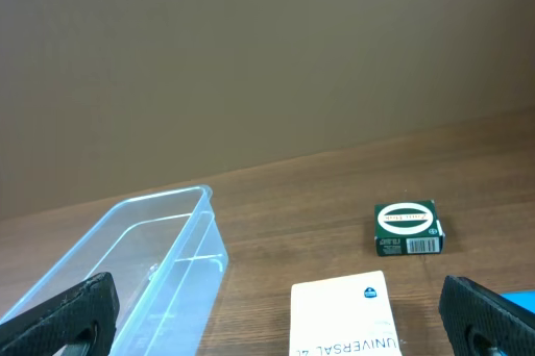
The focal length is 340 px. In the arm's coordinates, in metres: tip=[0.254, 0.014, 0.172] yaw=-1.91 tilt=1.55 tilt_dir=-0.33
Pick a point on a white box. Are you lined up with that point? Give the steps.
White box: pixel (343, 316)
Where the gripper would land if lowered vertically: below the image
Error right in the image ≈ 0.004 m
Error up in the image ≈ 0.111 m
Image right, in the arm's axes = (cos(yaw), sin(yaw)) = (cos(-1.91), sin(-1.91)) = (-0.333, -0.943)
Image up, in the arm's axes = (-sin(yaw), cos(yaw)) = (0.943, -0.333)
Move = error right · image right + error up · image up = 0.004 · (-0.333, -0.943) + 0.111 · (0.943, -0.333) = (0.103, -0.041) m
Target = tip + move = (0.254, 0.014) + (0.103, -0.041) = (0.357, -0.027) m
Distance to move = √(0.103² + (-0.041)²) = 0.111 m
Lined up (within 0.02 m)? 0.111 ≥ 0.02, so no
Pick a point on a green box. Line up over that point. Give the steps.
Green box: pixel (407, 228)
Where the gripper would land if lowered vertically: below the image
Error right in the image ≈ 0.084 m
Error up in the image ≈ 0.218 m
Image right, in the arm's axes = (cos(yaw), sin(yaw)) = (cos(-1.91), sin(-1.91)) = (-0.333, -0.943)
Image up, in the arm's axes = (-sin(yaw), cos(yaw)) = (0.943, -0.333)
Move = error right · image right + error up · image up = 0.084 · (-0.333, -0.943) + 0.218 · (0.943, -0.333) = (0.178, -0.152) m
Target = tip + move = (0.254, 0.014) + (0.178, -0.152) = (0.432, -0.138) m
Distance to move = √(0.178² + (-0.152)²) = 0.234 m
Lined up to begin with (within 0.02 m)? 0.234 ≥ 0.02, so no
